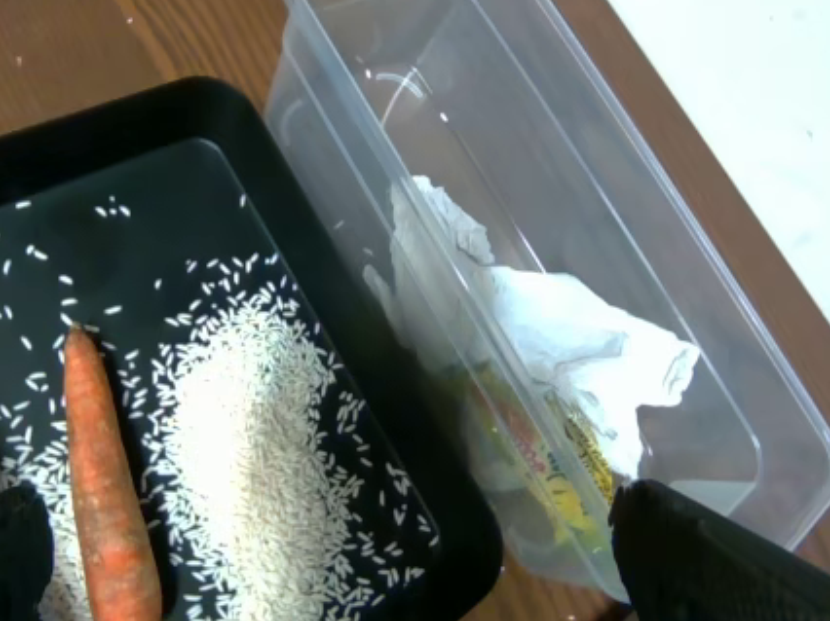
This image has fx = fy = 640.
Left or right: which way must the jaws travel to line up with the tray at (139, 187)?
Left.

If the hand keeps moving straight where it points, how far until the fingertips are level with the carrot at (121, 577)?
9.6 cm.

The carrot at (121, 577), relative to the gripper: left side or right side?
Left.

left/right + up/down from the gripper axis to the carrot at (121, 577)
7.8 cm left; 12.9 cm down.

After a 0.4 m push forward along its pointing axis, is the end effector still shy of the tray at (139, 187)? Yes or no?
No.

